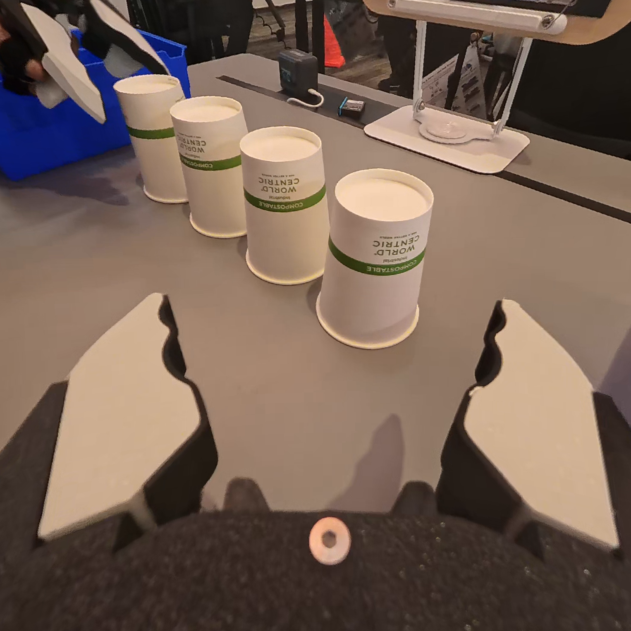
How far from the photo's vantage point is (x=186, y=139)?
0.970 ft

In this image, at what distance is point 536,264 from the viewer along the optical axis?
32.3cm

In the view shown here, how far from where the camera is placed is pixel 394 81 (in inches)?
107.66

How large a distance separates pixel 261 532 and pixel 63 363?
28.0 centimetres

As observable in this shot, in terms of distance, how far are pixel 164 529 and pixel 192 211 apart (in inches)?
13.92

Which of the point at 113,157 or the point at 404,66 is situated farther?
the point at 404,66

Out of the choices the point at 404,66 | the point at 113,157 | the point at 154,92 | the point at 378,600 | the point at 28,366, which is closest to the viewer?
the point at 378,600

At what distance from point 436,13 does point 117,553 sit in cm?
55.2

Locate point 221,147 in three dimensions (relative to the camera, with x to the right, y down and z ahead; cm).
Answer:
(-8.2, -15.0, 29.9)

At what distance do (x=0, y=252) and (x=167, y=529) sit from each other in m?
0.427

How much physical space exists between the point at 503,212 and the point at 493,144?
0.181 meters

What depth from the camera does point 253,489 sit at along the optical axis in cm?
6.2

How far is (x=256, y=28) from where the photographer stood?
4411 millimetres

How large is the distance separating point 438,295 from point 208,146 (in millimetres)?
244

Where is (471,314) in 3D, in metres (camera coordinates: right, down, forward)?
(0.138, -0.002, 0.283)

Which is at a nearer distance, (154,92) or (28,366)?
(28,366)

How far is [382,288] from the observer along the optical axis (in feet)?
0.736

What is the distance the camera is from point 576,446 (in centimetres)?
6.5

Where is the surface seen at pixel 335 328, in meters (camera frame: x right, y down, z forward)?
(0.018, 0.010, 0.268)

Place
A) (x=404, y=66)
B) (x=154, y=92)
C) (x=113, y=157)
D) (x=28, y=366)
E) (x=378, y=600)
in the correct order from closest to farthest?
(x=378, y=600) < (x=28, y=366) < (x=154, y=92) < (x=113, y=157) < (x=404, y=66)

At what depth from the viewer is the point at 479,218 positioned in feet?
1.228

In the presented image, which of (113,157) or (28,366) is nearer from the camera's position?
(28,366)

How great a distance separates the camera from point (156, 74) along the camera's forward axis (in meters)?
0.364
